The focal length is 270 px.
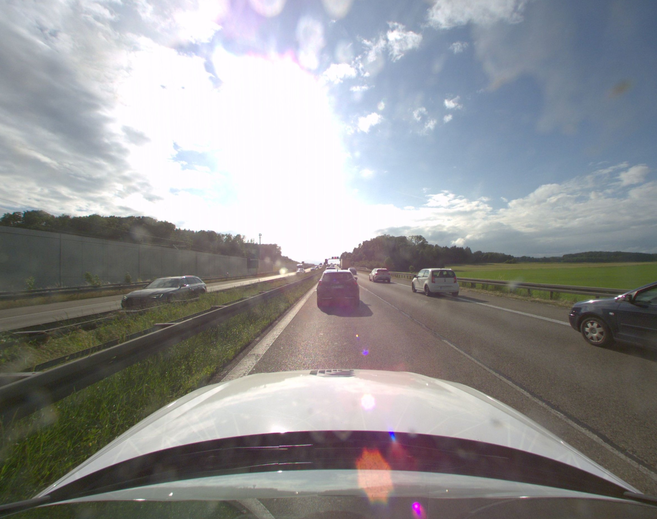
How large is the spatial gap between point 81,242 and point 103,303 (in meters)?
17.0

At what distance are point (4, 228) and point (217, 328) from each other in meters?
27.4

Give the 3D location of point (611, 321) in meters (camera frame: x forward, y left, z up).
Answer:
(4.82, -5.07, -1.09)

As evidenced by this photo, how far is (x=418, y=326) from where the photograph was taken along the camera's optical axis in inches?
270

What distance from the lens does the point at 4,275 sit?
20617 millimetres

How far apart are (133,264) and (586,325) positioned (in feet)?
135

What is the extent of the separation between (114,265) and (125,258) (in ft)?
6.10

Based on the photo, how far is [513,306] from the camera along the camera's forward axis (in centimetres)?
1022

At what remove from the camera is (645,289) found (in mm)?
4400

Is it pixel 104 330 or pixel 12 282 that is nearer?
pixel 104 330

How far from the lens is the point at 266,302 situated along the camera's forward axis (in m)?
9.32

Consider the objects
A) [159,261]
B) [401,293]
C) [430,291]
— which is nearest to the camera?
[430,291]

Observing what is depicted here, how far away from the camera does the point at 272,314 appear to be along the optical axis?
827cm

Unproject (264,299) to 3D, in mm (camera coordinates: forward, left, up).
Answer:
(8267, 1964, -1205)

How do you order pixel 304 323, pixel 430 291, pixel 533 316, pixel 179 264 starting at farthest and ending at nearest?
1. pixel 179 264
2. pixel 430 291
3. pixel 533 316
4. pixel 304 323

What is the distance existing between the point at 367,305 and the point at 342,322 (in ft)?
12.0

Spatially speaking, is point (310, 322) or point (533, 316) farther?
point (533, 316)

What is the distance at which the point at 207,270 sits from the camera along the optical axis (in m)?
54.2

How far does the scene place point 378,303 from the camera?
11.2m

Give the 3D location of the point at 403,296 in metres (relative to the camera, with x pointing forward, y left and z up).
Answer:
(13.98, -3.89, -1.91)

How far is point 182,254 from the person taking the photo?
148 ft

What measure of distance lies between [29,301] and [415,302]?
22958 millimetres

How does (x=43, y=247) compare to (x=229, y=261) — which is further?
(x=229, y=261)
